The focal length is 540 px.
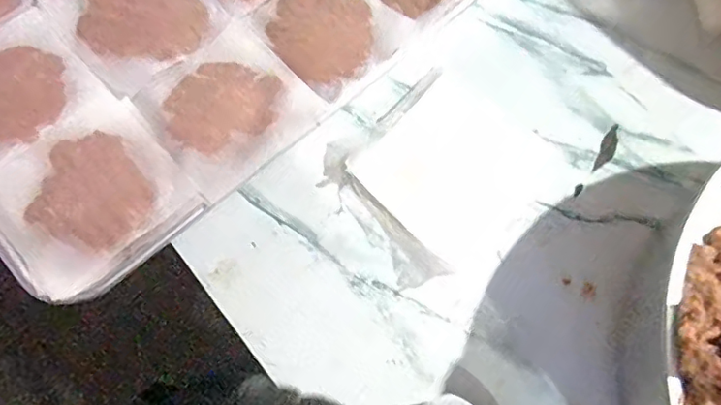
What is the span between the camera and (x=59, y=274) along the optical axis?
347 mm

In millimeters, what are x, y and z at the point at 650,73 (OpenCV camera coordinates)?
(240, -107, 449)

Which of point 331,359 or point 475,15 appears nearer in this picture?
point 331,359

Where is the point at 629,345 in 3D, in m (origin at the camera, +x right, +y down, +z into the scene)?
(0.181, 0.096, 0.366)

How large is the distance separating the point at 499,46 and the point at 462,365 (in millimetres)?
257

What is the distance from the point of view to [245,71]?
0.409 m

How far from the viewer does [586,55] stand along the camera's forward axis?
454mm

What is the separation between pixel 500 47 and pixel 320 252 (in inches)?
8.84

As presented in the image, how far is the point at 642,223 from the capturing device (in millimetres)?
399

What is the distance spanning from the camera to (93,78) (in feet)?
1.312

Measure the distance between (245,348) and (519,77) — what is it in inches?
11.74

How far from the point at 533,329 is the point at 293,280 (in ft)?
0.558

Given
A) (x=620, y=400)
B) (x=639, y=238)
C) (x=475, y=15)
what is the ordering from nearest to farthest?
1. (x=620, y=400)
2. (x=639, y=238)
3. (x=475, y=15)

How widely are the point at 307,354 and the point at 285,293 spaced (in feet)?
0.145

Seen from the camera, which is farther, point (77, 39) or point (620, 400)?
point (77, 39)

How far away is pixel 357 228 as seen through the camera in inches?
15.66

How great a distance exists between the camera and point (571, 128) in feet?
1.413

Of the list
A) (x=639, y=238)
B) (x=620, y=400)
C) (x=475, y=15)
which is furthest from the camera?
(x=475, y=15)

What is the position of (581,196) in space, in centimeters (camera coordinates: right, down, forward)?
(16.7, -0.5, 40.9)

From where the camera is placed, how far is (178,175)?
37.3cm

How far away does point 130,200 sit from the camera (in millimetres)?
367

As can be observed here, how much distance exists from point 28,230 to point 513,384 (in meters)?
0.340
